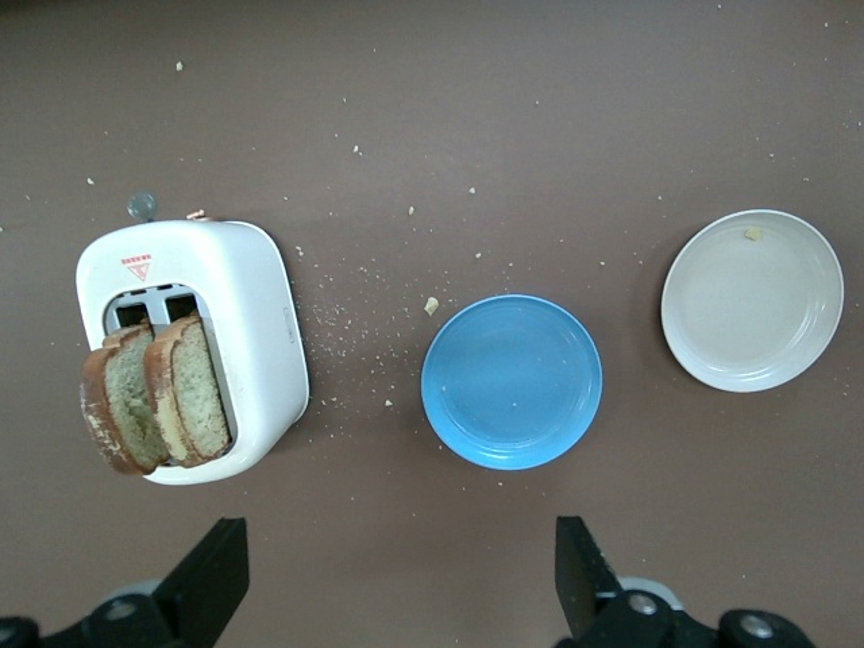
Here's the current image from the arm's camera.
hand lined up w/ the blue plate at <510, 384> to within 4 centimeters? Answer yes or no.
no
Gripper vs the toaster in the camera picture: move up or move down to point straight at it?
up
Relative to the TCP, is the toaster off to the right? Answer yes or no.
no
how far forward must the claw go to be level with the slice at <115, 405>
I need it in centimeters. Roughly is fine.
21 centimeters
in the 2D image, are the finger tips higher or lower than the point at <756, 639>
higher
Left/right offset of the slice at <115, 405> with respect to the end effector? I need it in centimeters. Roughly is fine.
left by 22 centimeters
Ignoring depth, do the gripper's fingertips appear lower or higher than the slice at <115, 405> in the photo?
lower
